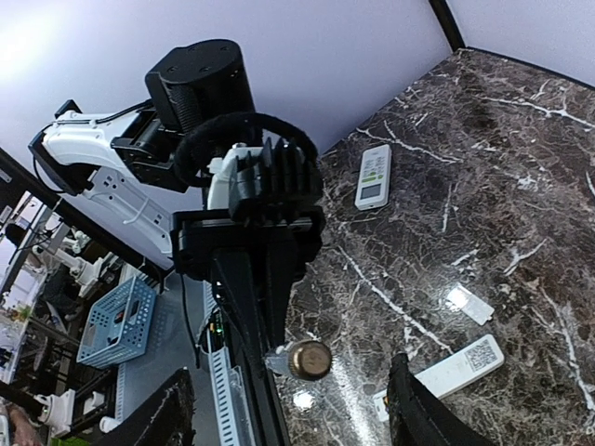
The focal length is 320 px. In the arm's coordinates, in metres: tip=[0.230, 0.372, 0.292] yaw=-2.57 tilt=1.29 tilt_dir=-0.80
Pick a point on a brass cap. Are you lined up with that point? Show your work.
Brass cap: pixel (310, 357)
Spot straight below the gripper: (443, 429)
Error right in the picture ≈ 0.012 m, after correcting for the viewing angle (in raw pixels, the point is left of the landing spot)
Error up in the picture ≈ 0.007 m
Picture right, in the arm's axes = (cos(yaw), sin(yaw)) = (cos(-2.57), sin(-2.57)) = (-0.841, -0.541)
Picture up, in the arm's axes = (-sin(yaw), cos(yaw)) = (0.541, -0.841)
Move = error right × picture right + error up × picture up = 0.012 × (-0.841, -0.541) + 0.007 × (0.541, -0.841) = (-0.006, -0.012) m
Goal = tip + move = (0.230, 0.372) + (-0.006, -0.012) = (0.224, 0.360) m
Length of the move = √((-0.006)² + (-0.012)²) = 0.013 m
Lined up (within 0.02 m)? 0.013 < 0.02, so yes
